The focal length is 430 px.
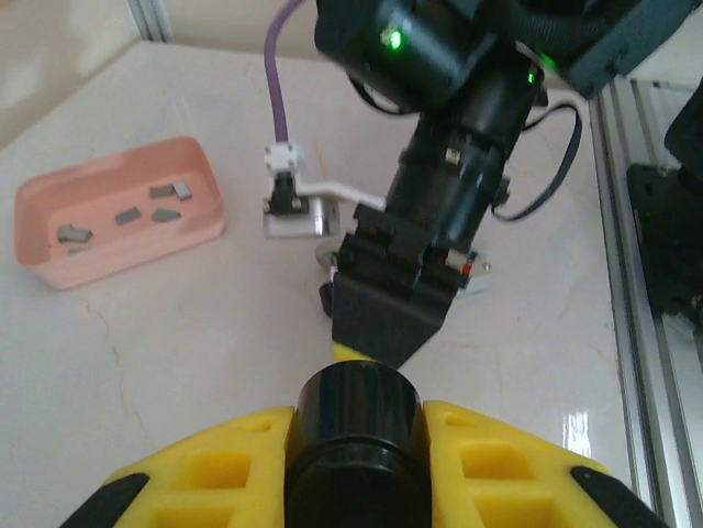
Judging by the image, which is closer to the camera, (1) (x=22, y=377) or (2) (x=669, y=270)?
(1) (x=22, y=377)

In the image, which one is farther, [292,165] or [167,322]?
[167,322]

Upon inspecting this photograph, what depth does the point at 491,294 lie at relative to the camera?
38.3 centimetres

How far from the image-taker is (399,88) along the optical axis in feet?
0.663

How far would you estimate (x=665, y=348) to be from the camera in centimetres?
34.8

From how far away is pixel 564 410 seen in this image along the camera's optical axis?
1.039 ft

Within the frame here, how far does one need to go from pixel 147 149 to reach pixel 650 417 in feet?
1.699

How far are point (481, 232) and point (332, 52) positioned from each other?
281 mm

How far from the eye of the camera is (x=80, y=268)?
379 mm

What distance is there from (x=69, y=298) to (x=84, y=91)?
1.257ft

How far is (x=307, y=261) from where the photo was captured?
0.411m

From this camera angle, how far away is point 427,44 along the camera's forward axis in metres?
0.187

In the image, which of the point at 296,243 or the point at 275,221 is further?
the point at 296,243

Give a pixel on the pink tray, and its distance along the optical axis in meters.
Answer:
[199,227], 0.407 meters

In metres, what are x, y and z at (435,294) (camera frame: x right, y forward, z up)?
(0.041, 0.212, -0.015)

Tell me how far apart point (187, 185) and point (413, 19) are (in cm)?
36.5

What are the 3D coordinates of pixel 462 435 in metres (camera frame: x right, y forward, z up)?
(0.019, 0.074, -0.029)

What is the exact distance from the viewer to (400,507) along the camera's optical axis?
6.8cm
